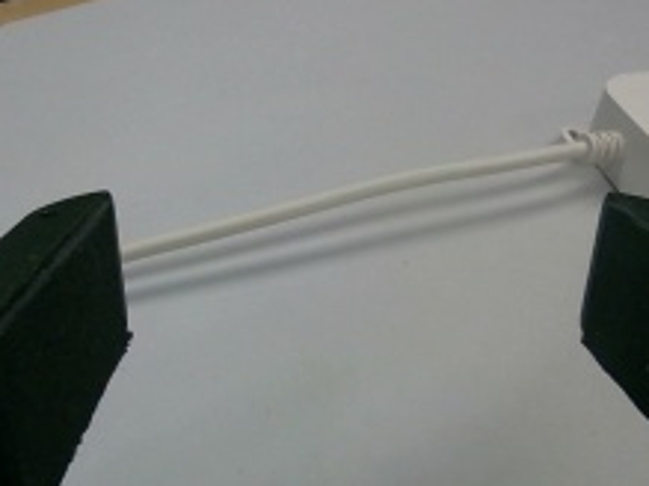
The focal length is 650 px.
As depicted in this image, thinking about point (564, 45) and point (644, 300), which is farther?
point (564, 45)

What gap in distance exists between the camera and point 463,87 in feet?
1.182

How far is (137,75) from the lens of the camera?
1.285 ft

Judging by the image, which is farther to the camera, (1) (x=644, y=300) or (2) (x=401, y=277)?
(2) (x=401, y=277)

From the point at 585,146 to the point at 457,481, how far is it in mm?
157

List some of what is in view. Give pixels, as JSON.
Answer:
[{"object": "cord", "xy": [351, 197]}]

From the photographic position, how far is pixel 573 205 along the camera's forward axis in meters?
0.273

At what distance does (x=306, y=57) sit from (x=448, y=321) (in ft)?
0.757

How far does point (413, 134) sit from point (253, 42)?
154 millimetres

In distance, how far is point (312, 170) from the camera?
0.303 meters

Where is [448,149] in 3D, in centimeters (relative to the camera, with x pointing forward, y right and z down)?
(31.2, 6.0, -4.5)

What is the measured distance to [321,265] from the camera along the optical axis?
9.91 inches

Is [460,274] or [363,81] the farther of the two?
[363,81]

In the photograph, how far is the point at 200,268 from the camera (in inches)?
9.99

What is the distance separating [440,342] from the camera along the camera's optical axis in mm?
219

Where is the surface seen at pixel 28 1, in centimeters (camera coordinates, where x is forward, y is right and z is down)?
(50.3, -23.3, -19.0)

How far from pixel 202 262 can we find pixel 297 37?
0.732 feet

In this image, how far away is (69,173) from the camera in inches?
12.28
